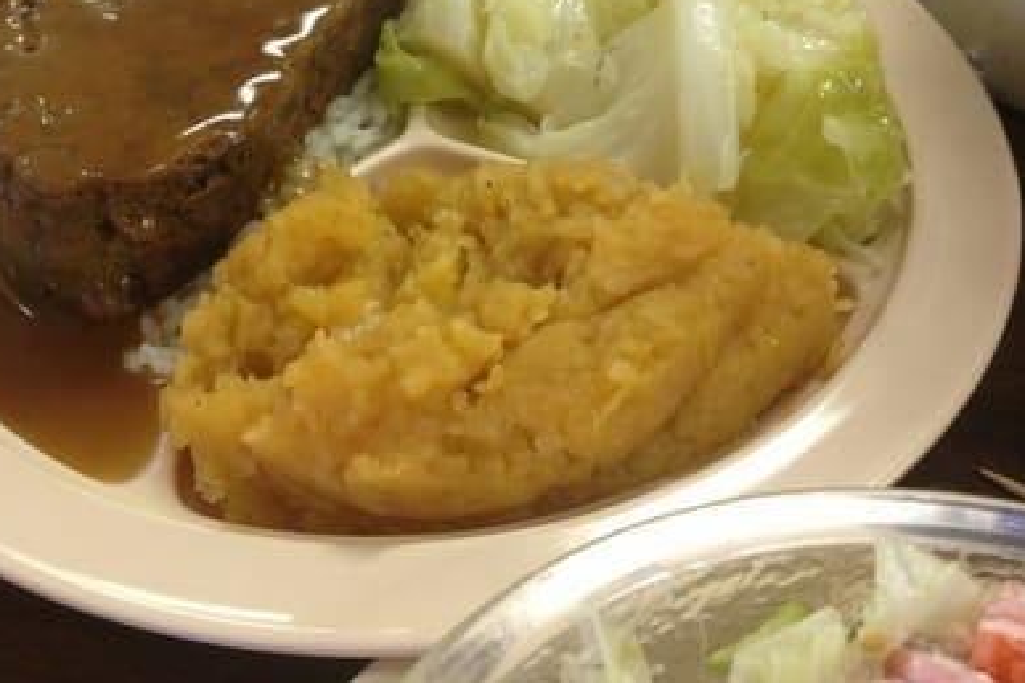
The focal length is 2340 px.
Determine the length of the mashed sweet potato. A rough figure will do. 13 centimeters
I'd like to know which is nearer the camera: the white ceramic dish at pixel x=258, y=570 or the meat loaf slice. the white ceramic dish
